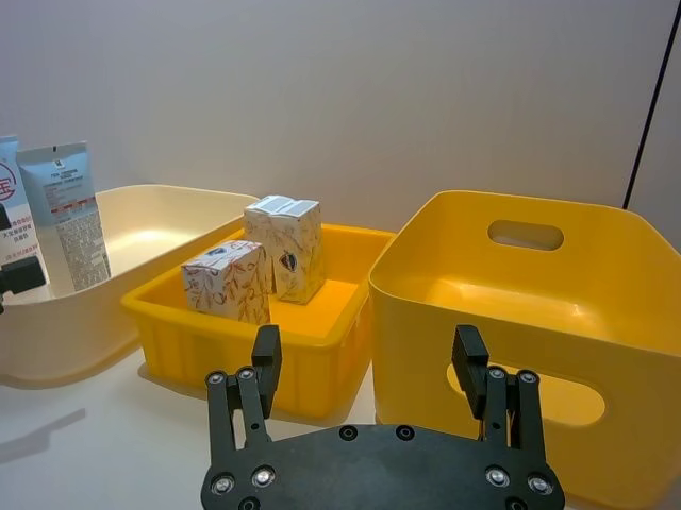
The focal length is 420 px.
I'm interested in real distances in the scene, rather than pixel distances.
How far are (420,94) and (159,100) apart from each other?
0.37m

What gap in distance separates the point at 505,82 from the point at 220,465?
1.469ft

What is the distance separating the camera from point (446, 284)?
0.51 metres

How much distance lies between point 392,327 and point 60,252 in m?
0.31

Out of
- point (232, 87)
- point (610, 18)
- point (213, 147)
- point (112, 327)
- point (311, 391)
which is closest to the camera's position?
point (311, 391)

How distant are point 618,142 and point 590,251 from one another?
11.4cm

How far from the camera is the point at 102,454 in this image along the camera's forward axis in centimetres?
27.5

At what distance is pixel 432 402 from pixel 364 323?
0.11 meters

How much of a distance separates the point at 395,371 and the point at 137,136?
562 mm

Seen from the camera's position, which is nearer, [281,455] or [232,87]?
[281,455]

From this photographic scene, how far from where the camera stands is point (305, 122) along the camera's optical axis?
1.727 ft

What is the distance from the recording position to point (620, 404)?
0.685 feet

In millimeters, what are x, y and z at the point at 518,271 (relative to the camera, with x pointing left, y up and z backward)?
(-205, -19, -485)

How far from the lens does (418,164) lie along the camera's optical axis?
0.49 m

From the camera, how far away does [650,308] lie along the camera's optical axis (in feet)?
1.10

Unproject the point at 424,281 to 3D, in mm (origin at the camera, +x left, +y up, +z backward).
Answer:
(-93, -30, -478)

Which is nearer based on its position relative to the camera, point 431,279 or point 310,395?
point 310,395

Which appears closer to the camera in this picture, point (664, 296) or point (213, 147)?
point (664, 296)

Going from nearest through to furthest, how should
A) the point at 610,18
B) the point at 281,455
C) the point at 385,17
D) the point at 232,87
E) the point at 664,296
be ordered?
1. the point at 281,455
2. the point at 664,296
3. the point at 610,18
4. the point at 385,17
5. the point at 232,87

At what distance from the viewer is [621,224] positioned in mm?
420

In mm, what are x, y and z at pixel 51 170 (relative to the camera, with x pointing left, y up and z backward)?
(249, 73, -355)

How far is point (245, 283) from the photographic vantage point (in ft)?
1.07

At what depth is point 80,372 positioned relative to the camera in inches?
13.37
